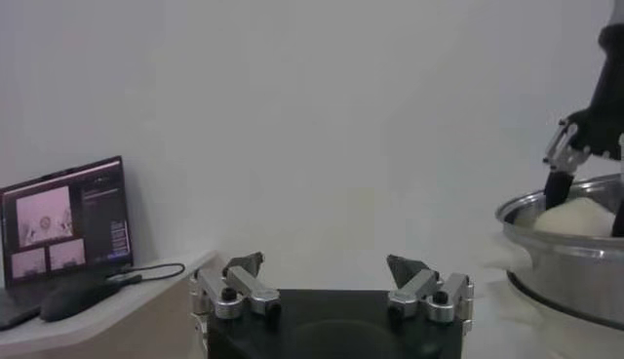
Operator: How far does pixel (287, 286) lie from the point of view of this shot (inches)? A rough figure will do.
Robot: About 27 in.
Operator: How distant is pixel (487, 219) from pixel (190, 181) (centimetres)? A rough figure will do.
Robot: About 61 cm.
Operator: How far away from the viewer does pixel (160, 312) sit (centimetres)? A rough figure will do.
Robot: About 60 cm.
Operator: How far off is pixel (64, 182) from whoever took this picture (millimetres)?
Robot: About 725 mm.
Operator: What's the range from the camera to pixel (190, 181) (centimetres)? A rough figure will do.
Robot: About 70 cm.
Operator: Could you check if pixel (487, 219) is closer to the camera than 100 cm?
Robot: Yep.
